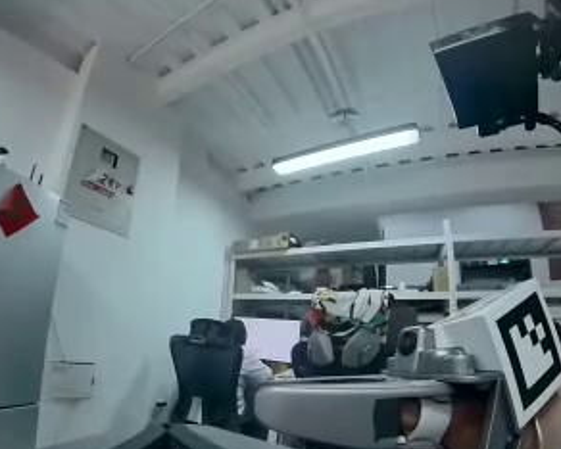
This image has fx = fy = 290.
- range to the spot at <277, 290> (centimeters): 293.3
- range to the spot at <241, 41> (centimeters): 187.4
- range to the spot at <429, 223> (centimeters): 366.3
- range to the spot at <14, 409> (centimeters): 56.0
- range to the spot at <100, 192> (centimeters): 148.5
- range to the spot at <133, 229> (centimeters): 168.1
